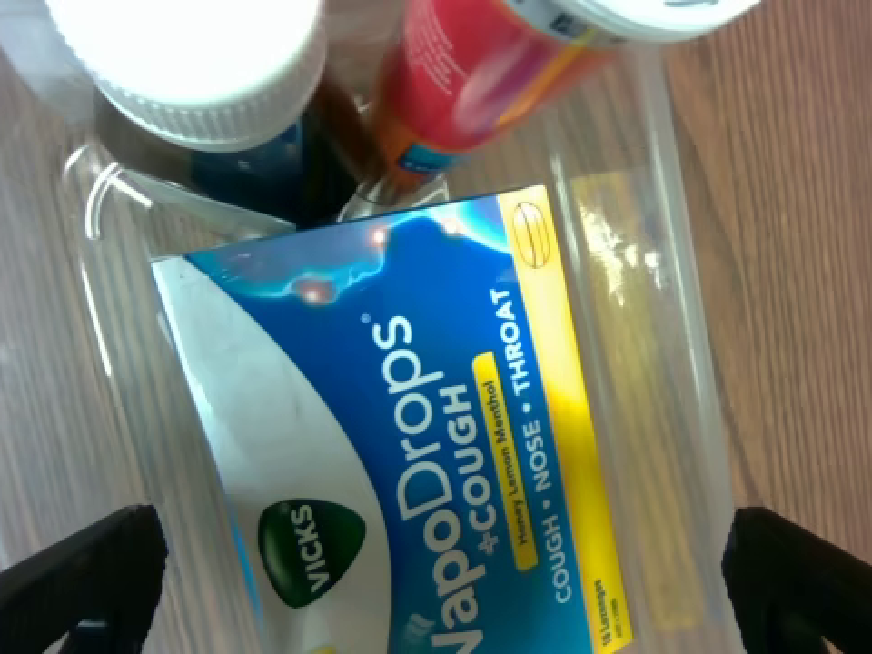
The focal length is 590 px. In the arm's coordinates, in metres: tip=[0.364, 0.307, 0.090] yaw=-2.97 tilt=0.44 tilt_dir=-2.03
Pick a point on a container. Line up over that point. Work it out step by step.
Container: pixel (31, 429)
Going straight down, the gripper lands at: (404, 492)
Gap right in the image ≈ -0.093 m
Gap up in the image ≈ -0.001 m
Image right, in the arm's axes = (cos(yaw), sin(yaw)) = (cos(-2.97), sin(-2.97)) = (-0.985, -0.171)
Image up, in the arm's axes = (-sin(yaw), cos(yaw)) = (0.171, -0.985)
Move = gap right × image right + gap up × image up = -0.093 × (-0.985, -0.171) + (-0.001) × (0.171, -0.985) = (0.091, 0.017) m
Goal = tip + move = (0.364, 0.307) + (0.091, 0.017) = (0.455, 0.324) m
Distance to move = √(0.091² + 0.017²) = 0.093 m
Lined up already (within 0.02 m)? 0.093 ≥ 0.02, so no
